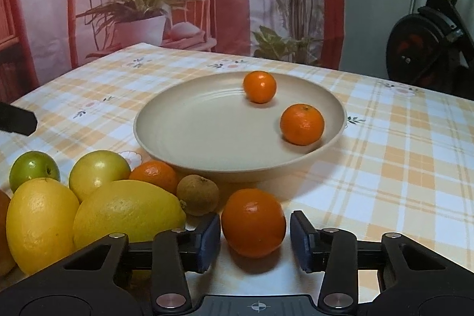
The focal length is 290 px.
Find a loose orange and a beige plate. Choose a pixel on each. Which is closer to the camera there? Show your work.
Loose orange: pixel (253, 222), depth ≈ 12.7 cm
Beige plate: pixel (192, 132), depth ≈ 26.8 cm
Compare the depths: 12.7 < 26.8
Answer: loose orange
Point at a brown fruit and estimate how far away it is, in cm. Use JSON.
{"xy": [197, 194], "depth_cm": 17.3}
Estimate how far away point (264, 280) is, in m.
0.14
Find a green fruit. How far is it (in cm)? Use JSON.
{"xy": [34, 165], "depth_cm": 17.0}
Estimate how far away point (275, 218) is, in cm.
13.2
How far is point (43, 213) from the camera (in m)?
0.12
